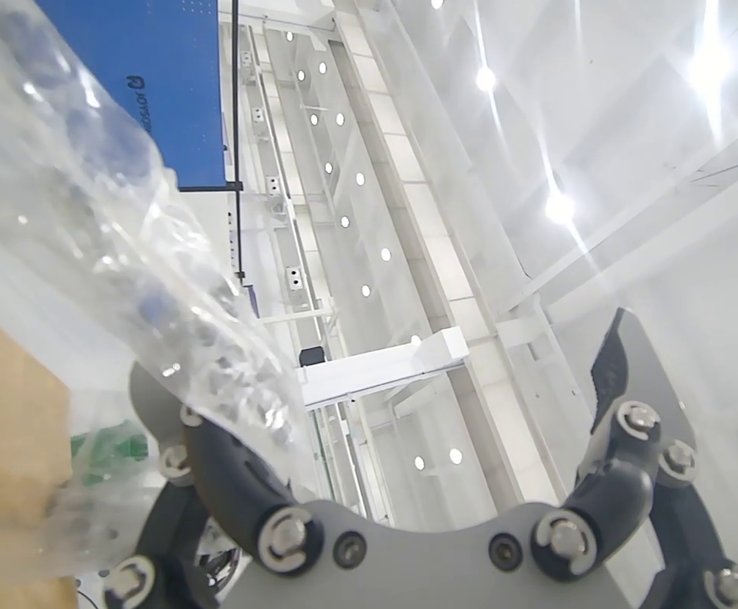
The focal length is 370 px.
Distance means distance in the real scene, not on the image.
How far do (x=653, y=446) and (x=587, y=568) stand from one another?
31 mm

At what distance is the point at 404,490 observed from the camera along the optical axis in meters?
6.79

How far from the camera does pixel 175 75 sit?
2123 mm

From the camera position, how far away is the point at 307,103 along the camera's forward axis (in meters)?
8.38

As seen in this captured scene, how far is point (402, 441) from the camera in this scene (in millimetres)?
7049

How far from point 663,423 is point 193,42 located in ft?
8.44

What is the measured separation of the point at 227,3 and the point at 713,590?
258.3 cm

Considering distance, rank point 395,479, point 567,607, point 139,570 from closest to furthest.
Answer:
point 567,607 → point 139,570 → point 395,479

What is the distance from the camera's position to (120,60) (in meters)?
2.00

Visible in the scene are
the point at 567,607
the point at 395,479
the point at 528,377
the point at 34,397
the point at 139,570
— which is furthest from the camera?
the point at 395,479

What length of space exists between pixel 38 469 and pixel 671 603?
36.9 centimetres

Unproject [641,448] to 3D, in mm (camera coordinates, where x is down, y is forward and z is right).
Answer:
(30, 68, 56)

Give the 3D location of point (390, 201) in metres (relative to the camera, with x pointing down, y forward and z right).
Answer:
(-1.872, 6.617, 0.389)

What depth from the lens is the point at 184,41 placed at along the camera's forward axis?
1.97 meters

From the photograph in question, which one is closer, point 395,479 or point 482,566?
point 482,566

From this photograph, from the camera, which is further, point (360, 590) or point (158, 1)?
point (158, 1)

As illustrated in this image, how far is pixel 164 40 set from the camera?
6.386ft

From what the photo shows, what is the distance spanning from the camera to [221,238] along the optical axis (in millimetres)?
3522

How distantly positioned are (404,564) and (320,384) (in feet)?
19.06

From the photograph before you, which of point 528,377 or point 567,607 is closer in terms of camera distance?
point 567,607

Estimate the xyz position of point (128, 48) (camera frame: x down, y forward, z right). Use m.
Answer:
(-1.310, 1.943, -1.238)

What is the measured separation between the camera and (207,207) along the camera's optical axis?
10.175 ft
